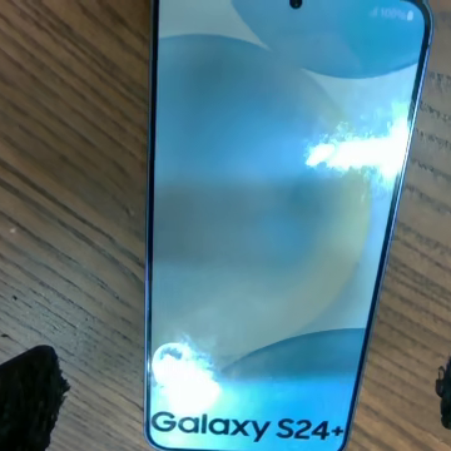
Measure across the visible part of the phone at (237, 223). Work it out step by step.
True span ≈ 7.5 cm
Edges: (146, 221), (392, 227)
Apparent span = √((392 − 146)² + (227 − 221)²) = 246 px
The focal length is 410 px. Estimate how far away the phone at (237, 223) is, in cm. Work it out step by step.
Depth = focal length × true span / apparent span = 410 × 7.5 / 246 = 12.5 cm
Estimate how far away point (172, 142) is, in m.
0.115
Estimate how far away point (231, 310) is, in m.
0.131
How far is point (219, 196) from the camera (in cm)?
12.0
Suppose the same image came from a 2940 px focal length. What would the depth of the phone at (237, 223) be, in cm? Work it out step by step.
Depth = focal length × true span / apparent span = 2940 × 7.5 / 246 = 89.6 cm
